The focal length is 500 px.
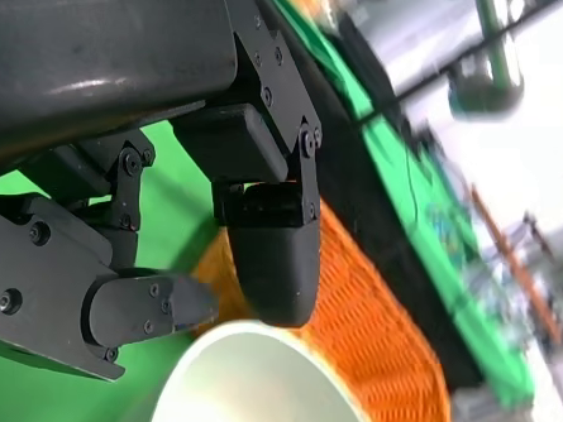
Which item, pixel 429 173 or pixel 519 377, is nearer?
pixel 519 377

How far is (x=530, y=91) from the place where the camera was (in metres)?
1.783

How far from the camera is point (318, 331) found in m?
0.480

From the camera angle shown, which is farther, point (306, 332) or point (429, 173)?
point (429, 173)

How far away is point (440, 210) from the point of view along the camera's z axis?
3.685 feet

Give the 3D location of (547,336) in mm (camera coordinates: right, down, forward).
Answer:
(597, 284, 1143)

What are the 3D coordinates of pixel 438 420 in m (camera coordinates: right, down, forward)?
(0.143, 0.192, 0.457)

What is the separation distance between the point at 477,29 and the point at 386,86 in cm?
66.8

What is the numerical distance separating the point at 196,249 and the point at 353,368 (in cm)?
20.6

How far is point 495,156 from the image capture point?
1.885 metres

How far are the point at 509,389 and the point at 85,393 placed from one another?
97.2cm

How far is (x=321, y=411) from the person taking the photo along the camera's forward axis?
30.6 centimetres

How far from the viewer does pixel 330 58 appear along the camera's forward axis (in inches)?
33.80

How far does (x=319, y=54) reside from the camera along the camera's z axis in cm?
82.4

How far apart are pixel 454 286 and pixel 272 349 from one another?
28.64 inches

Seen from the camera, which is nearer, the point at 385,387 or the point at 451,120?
the point at 385,387

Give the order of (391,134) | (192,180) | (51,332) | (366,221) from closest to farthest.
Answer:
1. (51,332)
2. (192,180)
3. (366,221)
4. (391,134)

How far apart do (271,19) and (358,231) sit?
0.390 meters

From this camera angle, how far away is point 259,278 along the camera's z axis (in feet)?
0.471

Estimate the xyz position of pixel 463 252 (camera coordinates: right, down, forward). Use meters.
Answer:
(0.374, 0.085, 1.045)

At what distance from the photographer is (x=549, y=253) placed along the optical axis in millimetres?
1266

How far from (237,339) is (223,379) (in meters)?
0.040

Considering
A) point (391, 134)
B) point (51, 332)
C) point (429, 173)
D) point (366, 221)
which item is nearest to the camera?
point (51, 332)
